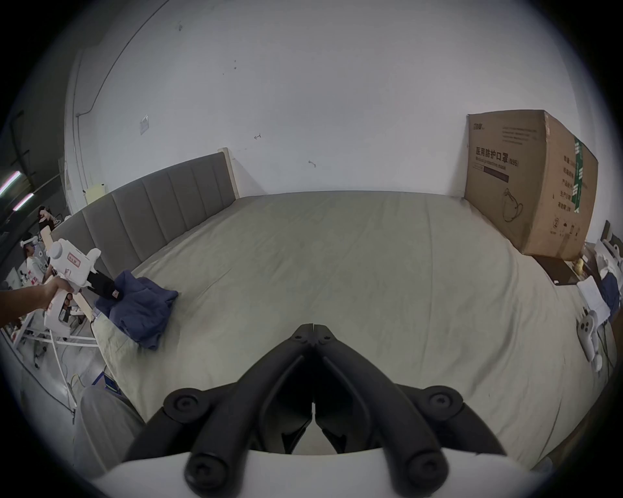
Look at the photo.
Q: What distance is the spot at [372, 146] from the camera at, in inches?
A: 34.4 in
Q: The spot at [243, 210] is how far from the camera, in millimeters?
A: 940 mm
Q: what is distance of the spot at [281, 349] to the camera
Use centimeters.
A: 8.1 cm
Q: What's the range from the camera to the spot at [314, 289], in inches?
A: 15.2 in
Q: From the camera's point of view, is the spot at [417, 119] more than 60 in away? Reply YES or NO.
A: NO
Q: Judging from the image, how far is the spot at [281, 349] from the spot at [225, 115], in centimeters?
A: 142.1 cm
